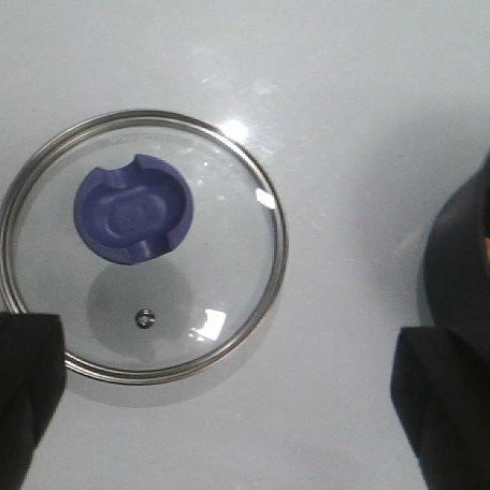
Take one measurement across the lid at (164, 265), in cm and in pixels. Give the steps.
True size: about 17.2 cm
Endpoints: (42, 147), (242, 341)
Size in the image = sqrt((242 - 42)^2 + (341 - 147)^2) = 279 px
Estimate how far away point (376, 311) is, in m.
0.309
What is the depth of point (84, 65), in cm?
35.6
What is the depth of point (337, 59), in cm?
36.4
